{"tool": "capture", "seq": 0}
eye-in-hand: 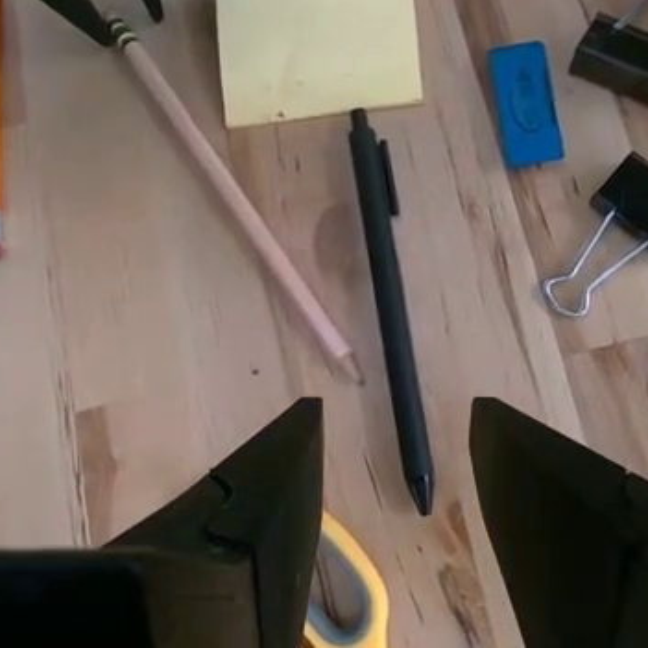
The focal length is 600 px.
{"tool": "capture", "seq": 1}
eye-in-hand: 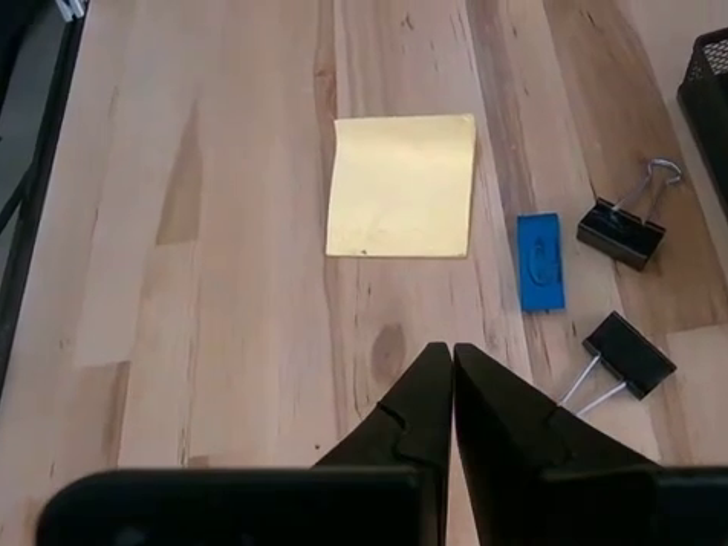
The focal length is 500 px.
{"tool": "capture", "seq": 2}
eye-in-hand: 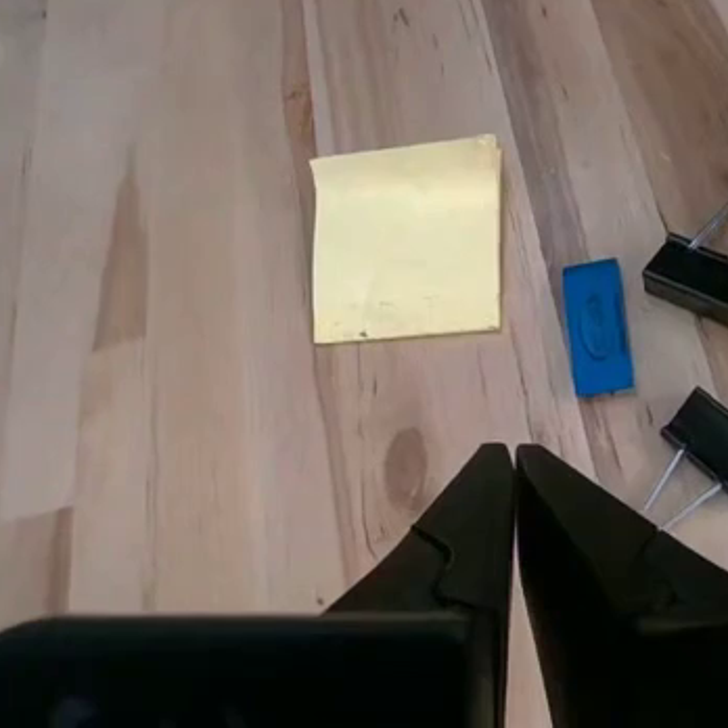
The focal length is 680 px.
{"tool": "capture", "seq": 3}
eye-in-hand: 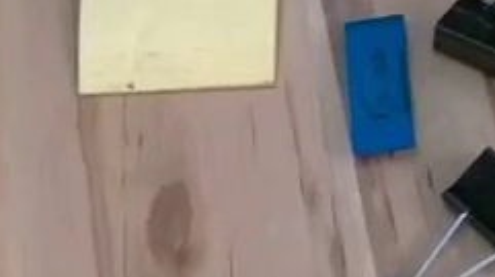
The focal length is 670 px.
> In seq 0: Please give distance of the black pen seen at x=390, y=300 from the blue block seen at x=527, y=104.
Just about 8.5 cm.
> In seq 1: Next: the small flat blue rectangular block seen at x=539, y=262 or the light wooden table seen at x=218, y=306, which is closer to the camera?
The small flat blue rectangular block.
